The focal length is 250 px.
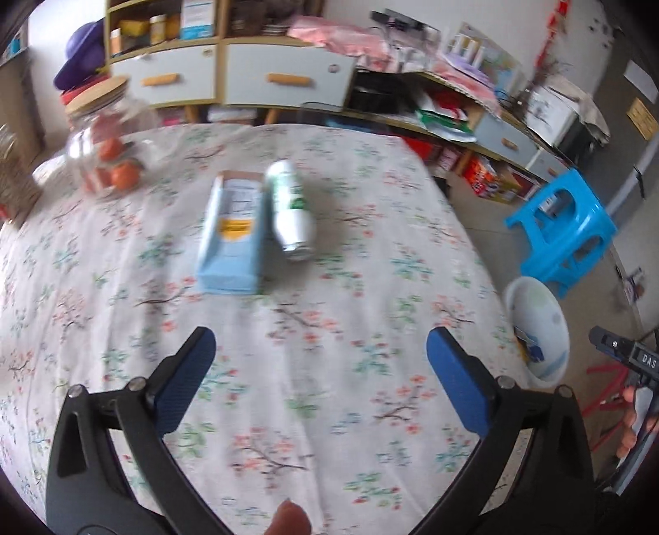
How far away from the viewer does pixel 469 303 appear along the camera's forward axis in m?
0.243

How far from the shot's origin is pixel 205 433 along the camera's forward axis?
13.5 cm

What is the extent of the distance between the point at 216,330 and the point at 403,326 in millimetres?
160

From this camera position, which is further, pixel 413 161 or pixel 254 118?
pixel 254 118

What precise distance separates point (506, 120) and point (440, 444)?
114.0 cm

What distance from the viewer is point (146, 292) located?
0.179m

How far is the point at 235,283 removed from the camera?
0.182 m

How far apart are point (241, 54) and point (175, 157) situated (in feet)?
1.585

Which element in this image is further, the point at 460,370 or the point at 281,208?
the point at 281,208

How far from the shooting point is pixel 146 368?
0.481 feet

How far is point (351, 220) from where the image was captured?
0.273 m

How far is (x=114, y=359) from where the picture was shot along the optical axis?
0.140 metres

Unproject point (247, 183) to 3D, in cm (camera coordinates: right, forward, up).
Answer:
(-6.9, 22.7, 7.2)

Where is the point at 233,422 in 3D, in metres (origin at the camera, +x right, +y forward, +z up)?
(-0.061, 0.146, -0.117)

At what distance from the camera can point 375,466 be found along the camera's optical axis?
14.2cm

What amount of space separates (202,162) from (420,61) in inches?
29.40

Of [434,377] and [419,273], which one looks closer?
[434,377]
